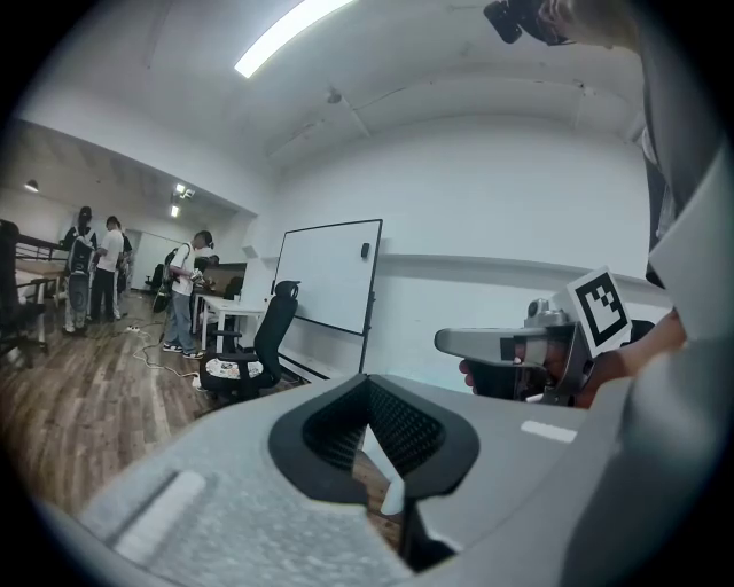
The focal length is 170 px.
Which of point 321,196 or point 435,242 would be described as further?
point 321,196

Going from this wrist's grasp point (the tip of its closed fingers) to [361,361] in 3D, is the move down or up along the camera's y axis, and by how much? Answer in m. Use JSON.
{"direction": "down", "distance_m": 0.473}

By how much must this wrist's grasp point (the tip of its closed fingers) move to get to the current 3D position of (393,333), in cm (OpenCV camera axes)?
(21.9, 31.7, 135.5)

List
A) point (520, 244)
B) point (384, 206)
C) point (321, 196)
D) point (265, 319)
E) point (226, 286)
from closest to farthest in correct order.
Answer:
point (520, 244) < point (265, 319) < point (384, 206) < point (321, 196) < point (226, 286)

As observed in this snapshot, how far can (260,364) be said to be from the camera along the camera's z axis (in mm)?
1173

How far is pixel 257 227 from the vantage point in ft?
7.695

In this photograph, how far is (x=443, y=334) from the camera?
0.533ft

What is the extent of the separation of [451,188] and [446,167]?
0.825 feet

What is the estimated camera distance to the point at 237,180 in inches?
77.37

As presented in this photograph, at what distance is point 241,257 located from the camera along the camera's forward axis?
2.865m

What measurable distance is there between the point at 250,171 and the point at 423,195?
2652 millimetres

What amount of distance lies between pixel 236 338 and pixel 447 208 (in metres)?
3.366

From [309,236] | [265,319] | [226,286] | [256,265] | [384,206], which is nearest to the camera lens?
[265,319]

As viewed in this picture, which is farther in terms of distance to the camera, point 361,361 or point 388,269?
point 388,269

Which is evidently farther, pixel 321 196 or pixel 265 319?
pixel 321 196

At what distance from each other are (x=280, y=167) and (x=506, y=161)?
3306 millimetres

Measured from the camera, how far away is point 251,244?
2315mm

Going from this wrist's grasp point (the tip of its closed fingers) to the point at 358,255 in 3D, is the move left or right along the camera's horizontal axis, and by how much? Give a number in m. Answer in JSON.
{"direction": "left", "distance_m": 0.083}

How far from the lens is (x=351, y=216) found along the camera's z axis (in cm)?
167.8

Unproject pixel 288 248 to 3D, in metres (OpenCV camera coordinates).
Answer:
(-0.893, -0.477, 1.823)

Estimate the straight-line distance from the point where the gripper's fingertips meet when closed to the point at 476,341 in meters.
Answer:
0.095

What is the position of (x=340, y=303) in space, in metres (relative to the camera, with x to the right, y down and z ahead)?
(-0.224, 0.104, 1.384)

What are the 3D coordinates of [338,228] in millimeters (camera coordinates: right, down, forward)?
(-262, -563, 1514)

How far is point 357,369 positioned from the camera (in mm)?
1563

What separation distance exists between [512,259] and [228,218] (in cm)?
562.2

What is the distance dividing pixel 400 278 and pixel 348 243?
1.799 feet

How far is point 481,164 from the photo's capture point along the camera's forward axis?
115.7 cm
